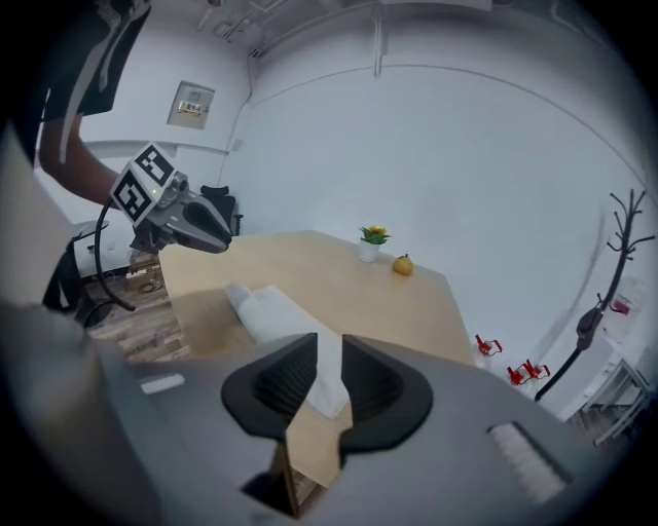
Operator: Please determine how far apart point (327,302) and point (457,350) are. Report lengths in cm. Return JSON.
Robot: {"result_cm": 34.3}
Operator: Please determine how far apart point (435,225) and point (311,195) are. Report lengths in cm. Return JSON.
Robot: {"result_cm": 92.9}
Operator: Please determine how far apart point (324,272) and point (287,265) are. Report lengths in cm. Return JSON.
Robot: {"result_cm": 13.4}
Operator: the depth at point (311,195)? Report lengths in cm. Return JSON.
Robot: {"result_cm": 120.4}
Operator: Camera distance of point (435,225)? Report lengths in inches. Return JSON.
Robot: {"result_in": 32.0}
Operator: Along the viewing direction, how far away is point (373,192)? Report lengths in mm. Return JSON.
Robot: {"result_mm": 959}
